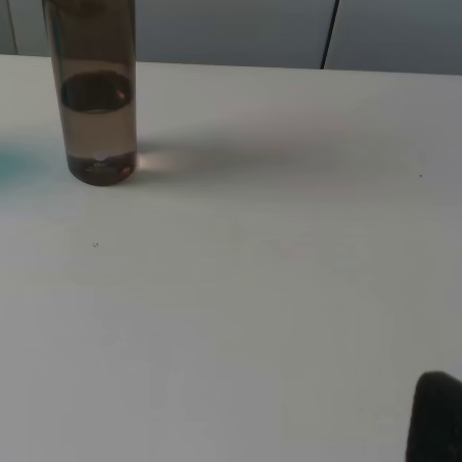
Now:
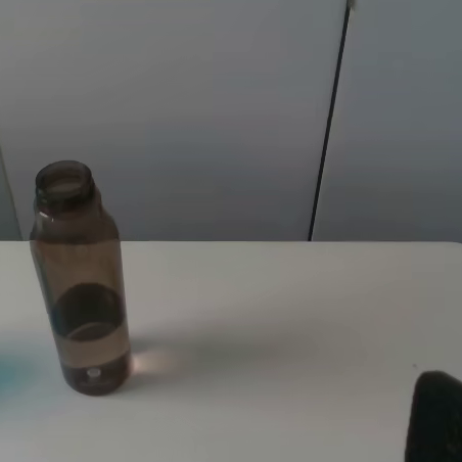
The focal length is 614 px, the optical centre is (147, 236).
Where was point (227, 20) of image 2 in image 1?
out of view
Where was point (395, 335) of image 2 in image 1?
[402, 148]
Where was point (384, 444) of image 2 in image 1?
[386, 233]
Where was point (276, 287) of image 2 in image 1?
[285, 105]
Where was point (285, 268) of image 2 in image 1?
[296, 89]
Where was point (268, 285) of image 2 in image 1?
[277, 103]
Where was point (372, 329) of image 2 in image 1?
[380, 142]
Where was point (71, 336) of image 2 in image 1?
[79, 109]
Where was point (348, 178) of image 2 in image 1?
[363, 22]
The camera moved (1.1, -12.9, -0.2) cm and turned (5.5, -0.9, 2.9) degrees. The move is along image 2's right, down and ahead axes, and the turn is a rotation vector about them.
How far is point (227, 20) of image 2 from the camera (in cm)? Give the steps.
Match in image 1: out of view, so can't triangulate
Estimated depth ≈ 65.0 cm
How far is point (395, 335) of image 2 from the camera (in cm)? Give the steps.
Match in image 1: (402, 148)
Lens distortion: small
With the camera's turn undone = (402, 148) rotated by (-5.5, 0.9, -2.9) degrees = (407, 194)
Shift in y = 194 - 335 = -141 px
Pixels from centre = 194 - 236 = -42 px
Depth = (focal length × move down - pixels from centre × move ahead) / shift = (614 × (-12.9) - (-42) × (-0.2)) / (-141) = (-7920.6 - 8.4) / (-141) = -7929 / (-141) = 56.2 cm
